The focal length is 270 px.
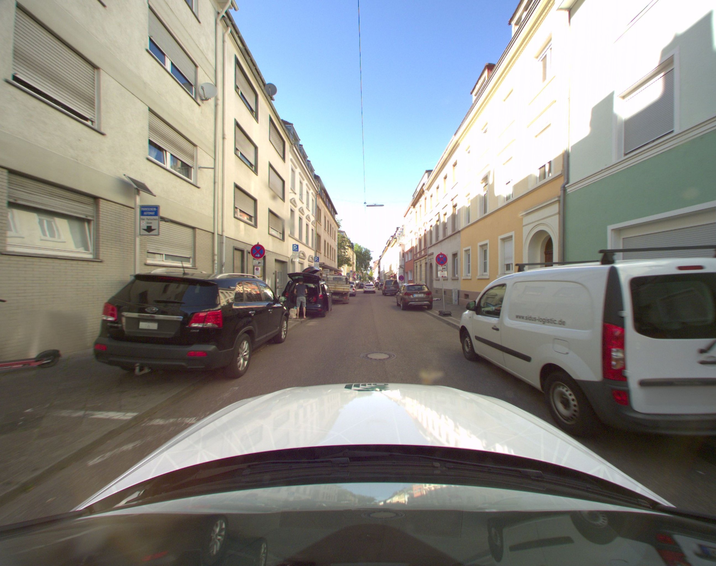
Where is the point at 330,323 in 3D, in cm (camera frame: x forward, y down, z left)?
(1021, 160, 122)

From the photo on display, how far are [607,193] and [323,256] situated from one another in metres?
30.7

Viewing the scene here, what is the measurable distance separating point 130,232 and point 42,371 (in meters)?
3.64

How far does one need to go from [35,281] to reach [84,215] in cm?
165

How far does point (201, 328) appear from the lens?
374 centimetres

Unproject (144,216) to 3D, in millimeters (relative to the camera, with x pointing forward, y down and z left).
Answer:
(6595, -1579, 5381)

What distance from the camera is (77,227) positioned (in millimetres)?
6576

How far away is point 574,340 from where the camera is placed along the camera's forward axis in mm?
2691

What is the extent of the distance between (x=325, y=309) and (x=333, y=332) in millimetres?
4420

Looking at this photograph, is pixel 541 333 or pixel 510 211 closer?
pixel 541 333

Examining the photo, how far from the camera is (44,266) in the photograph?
4.92 metres

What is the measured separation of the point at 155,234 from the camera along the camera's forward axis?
21.6ft

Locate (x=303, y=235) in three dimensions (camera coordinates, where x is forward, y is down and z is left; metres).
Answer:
(24.65, -4.20, 5.46)

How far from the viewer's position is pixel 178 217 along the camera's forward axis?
8335mm

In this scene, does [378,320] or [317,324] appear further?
[378,320]

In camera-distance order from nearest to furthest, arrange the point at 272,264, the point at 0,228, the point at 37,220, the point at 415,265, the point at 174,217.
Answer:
the point at 0,228 → the point at 37,220 → the point at 174,217 → the point at 272,264 → the point at 415,265

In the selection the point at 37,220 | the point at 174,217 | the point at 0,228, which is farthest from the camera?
the point at 174,217

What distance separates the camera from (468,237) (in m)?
16.1

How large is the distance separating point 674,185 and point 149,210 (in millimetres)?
11564

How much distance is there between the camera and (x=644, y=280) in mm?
2389

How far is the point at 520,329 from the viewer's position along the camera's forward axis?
3557mm

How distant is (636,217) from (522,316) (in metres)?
5.14

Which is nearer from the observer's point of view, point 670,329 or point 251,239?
point 670,329
